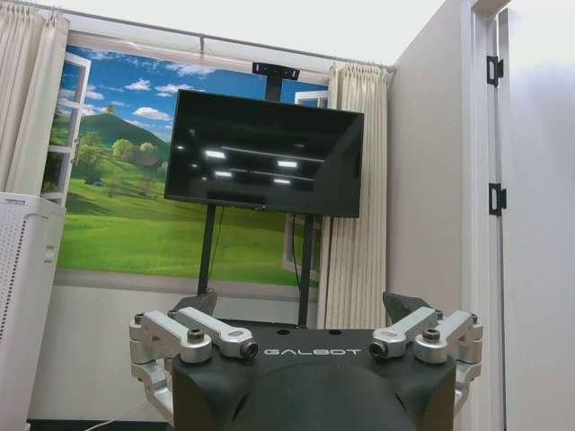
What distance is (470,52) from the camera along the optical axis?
1360 mm

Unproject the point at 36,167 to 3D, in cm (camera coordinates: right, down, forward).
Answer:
(-119.4, -25.4, 170.7)

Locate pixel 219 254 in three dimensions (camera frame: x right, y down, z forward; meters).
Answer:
(-0.326, 0.188, 1.874)

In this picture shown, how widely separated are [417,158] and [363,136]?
0.957ft

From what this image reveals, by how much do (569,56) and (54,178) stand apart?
219.3 centimetres

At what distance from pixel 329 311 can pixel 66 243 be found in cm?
136.9

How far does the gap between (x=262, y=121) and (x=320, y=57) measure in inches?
24.67

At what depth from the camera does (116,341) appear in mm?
1749

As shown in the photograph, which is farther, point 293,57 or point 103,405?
point 293,57

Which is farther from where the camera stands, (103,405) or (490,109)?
(103,405)

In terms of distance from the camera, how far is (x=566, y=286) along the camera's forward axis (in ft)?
3.304

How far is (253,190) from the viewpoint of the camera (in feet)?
5.580

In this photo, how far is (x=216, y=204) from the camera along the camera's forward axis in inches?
66.09

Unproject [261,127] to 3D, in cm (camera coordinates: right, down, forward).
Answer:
(-9.5, -45.3, 174.2)

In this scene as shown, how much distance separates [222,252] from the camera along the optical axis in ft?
6.162

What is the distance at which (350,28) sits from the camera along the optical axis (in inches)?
75.53

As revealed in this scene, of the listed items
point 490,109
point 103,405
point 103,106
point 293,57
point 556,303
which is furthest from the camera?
point 293,57

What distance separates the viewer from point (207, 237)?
69.33 inches

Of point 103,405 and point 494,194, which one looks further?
point 103,405

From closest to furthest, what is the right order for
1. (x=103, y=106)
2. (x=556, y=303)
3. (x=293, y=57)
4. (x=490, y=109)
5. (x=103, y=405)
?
(x=556, y=303) → (x=490, y=109) → (x=103, y=405) → (x=103, y=106) → (x=293, y=57)

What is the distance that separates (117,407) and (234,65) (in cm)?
192.0

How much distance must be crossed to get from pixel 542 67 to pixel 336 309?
1301 millimetres

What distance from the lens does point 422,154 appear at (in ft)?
5.487
